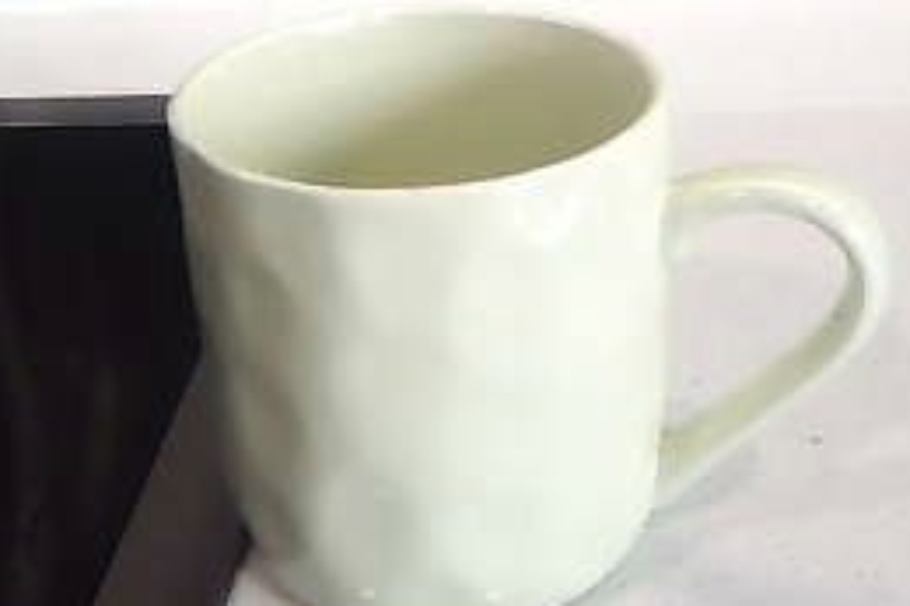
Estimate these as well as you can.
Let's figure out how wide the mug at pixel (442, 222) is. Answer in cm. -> I'd put it at 12.1 centimeters.
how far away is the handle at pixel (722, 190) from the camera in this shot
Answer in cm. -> I'd estimate 27.1 centimeters.
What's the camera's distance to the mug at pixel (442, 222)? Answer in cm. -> The camera is 24.2 centimeters from the mug at pixel (442, 222).
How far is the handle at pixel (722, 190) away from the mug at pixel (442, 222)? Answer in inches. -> Estimated: 2.2 inches.
